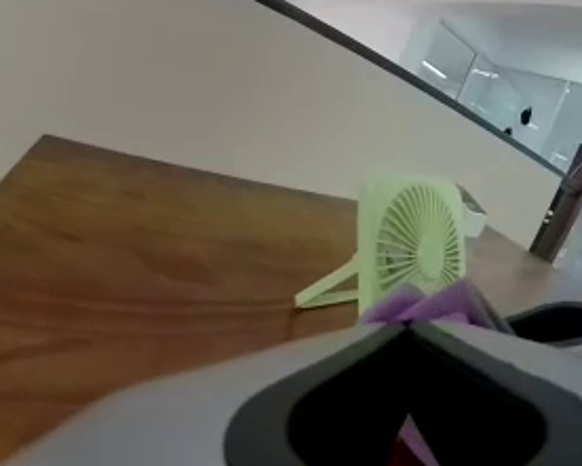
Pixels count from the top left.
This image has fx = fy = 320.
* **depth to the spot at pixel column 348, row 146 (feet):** 1.8
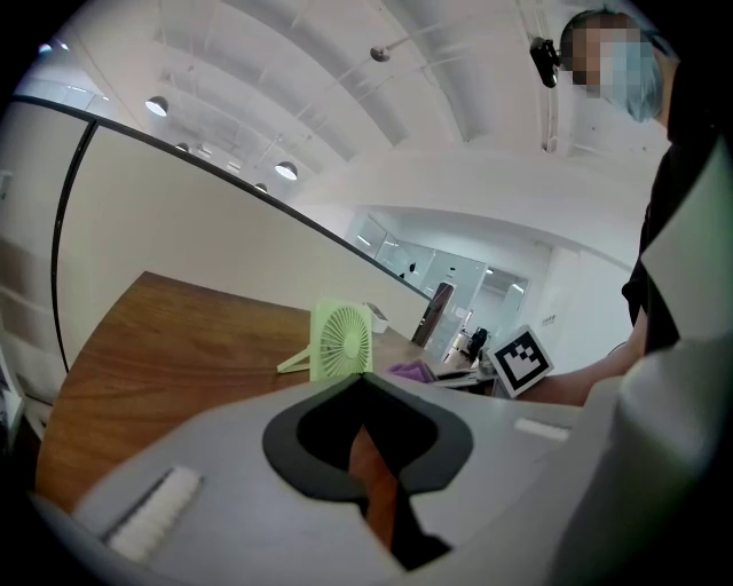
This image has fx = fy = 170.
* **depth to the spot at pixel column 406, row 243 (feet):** 15.0
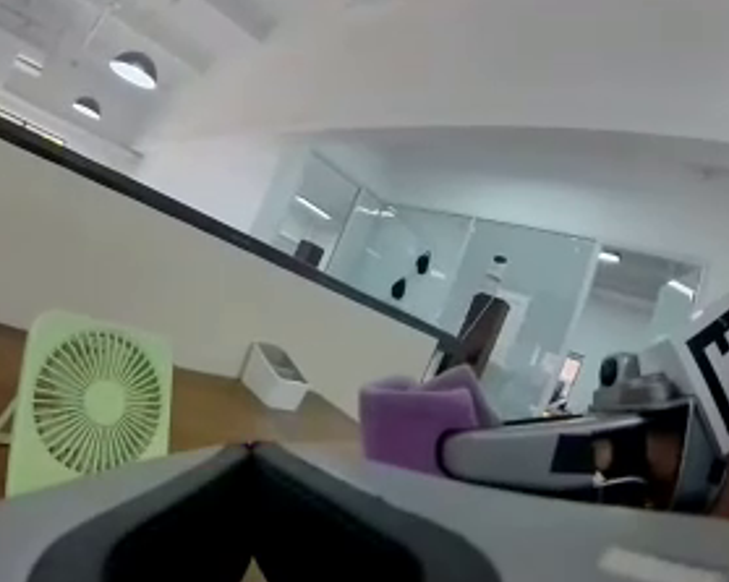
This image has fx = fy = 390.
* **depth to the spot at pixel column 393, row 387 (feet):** 0.7
